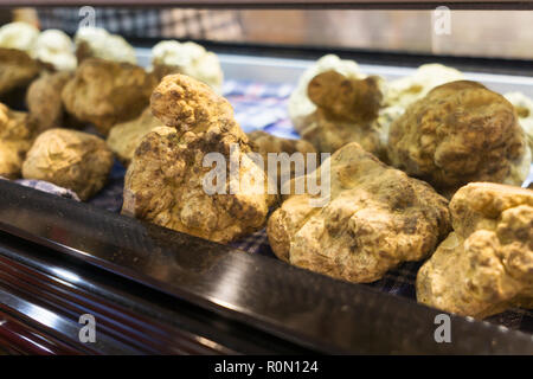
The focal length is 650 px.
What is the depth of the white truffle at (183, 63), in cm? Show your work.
Endpoints: (151, 55), (222, 71)
Actual span ≈ 5.3 cm
Apparent span = √((222 − 151)² + (71 − 55)²) = 73 px
Distance from the camera = focal length × actual span ÷ apparent span = 650 × 5.3 ÷ 73 = 47.2 cm
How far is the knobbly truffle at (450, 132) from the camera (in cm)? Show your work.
Endpoints: (386, 149), (529, 149)
Actual span ≈ 6.5 cm
Apparent span = 529 − 386 = 143 px
Distance from the camera = focal length × actual span ÷ apparent span = 650 × 6.5 ÷ 143 = 29.5 cm
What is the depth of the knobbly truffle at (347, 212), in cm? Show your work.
Endpoints: (306, 175), (434, 249)
Actual span ≈ 6.2 cm
Apparent span = √((434 − 306)² + (249 − 175)²) = 148 px
Distance from the camera = focal length × actual span ÷ apparent span = 650 × 6.2 ÷ 148 = 27.2 cm
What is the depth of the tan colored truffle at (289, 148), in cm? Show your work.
Endpoints: (254, 130), (305, 163)
Actual span ≈ 3.2 cm
Apparent span = √((305 − 254)² + (163 − 130)²) = 61 px
Distance from the camera = focal length × actual span ÷ apparent span = 650 × 3.2 ÷ 61 = 34.1 cm
